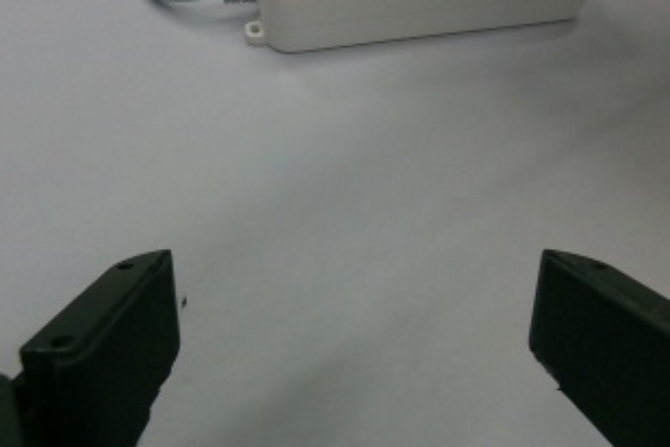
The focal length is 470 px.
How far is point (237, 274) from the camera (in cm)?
16.3
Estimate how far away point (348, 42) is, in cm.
22.6
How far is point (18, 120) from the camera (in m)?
0.20
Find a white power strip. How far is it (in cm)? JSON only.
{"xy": [319, 16], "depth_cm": 21.2}
